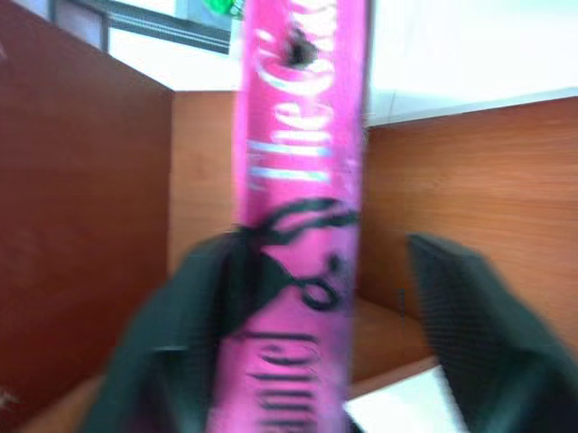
What distance separates the surface at (295, 232) from the camera in m? Just the number. 0.083
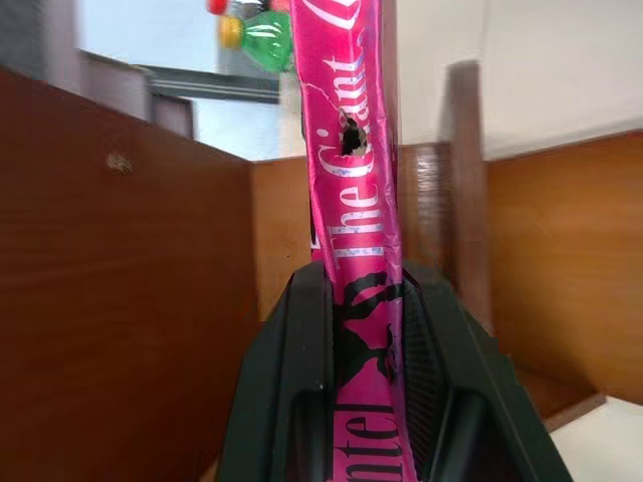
What distance separates the surface at (384, 432) from the camera in m? Just the number. 0.083
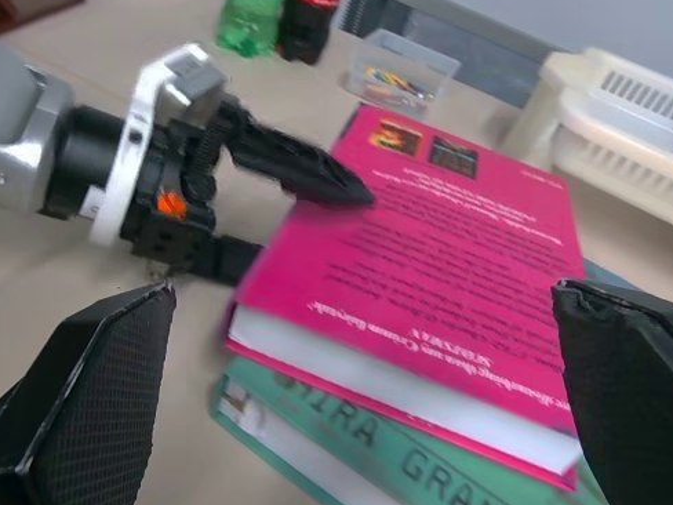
What distance separates the surface at (424, 476) from the camera in m? Just the number. 0.213
